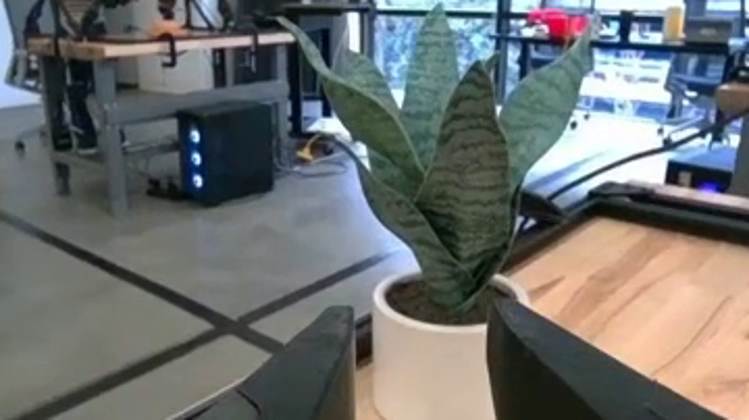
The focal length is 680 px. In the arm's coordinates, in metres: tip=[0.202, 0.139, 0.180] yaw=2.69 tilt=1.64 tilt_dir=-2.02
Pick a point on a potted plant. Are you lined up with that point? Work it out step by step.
Potted plant: at (444, 250)
Spot straight below the gripper: below the image
Gap right in the image ≈ 0.040 m
Gap up in the image ≈ 0.254 m
Image right, in the arm's axes = (cos(yaw), sin(yaw)) = (cos(2.69), sin(2.69)) = (-0.900, 0.436)
Image up, in the arm's axes = (-sin(yaw), cos(yaw)) = (-0.436, -0.900)
Move = gap right × image right + gap up × image up = 0.040 × (-0.900, 0.436) + 0.254 × (-0.436, -0.900) = (-0.147, -0.211) m
New position = tip + move = (0.202, 0.139) + (-0.147, -0.211) = (0.055, -0.072) m
Length of the move = √((-0.147)² + (-0.211)²) = 0.257 m
Lined up (within 0.02 m)? 0.257 ≥ 0.02, so no
